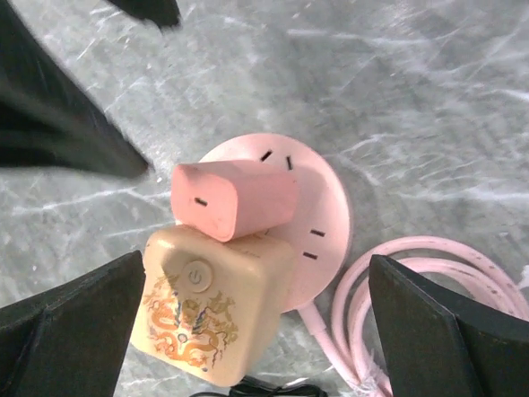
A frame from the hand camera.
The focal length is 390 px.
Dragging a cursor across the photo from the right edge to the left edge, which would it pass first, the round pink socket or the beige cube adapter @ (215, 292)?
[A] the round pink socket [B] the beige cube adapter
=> [A] the round pink socket
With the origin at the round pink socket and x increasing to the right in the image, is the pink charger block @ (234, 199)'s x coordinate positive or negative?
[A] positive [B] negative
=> [B] negative
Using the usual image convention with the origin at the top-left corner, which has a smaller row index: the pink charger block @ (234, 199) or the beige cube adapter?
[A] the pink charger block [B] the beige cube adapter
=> [A] the pink charger block
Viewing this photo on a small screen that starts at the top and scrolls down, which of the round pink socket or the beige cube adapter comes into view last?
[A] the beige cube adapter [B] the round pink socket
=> [A] the beige cube adapter
